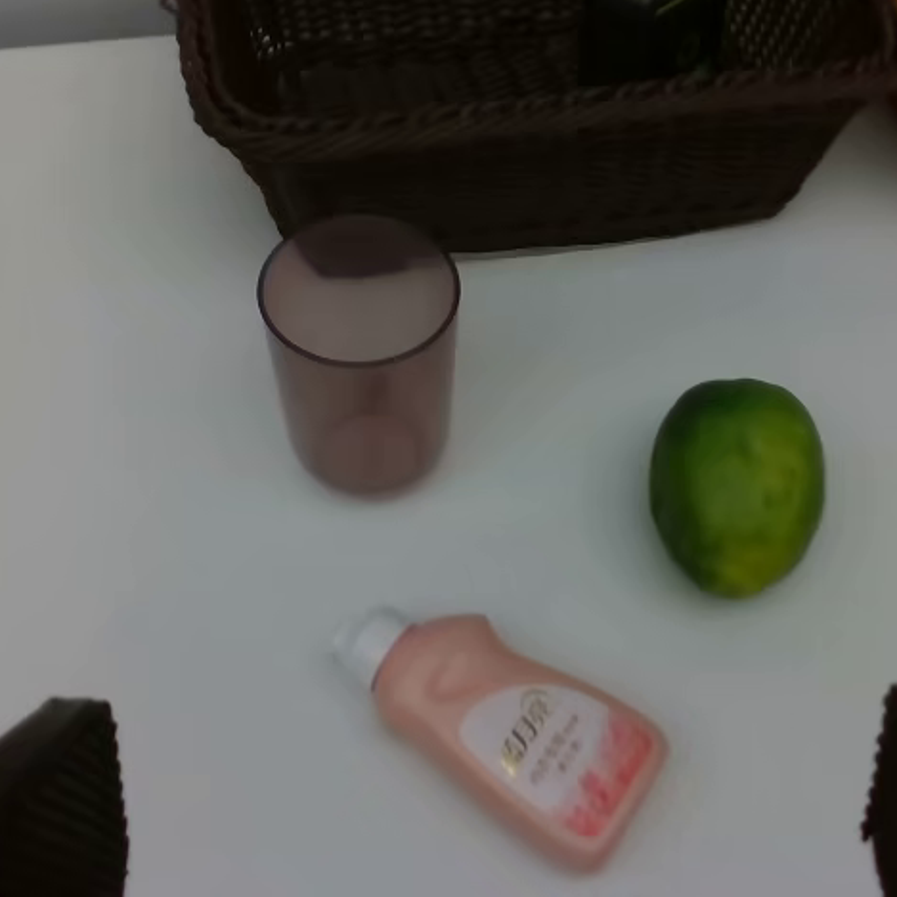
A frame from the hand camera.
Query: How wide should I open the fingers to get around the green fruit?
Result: 6.3 cm.
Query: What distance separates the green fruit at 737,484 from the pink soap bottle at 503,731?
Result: 11.8 cm.
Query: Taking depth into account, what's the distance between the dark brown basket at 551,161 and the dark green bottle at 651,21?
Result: 8.0 cm.
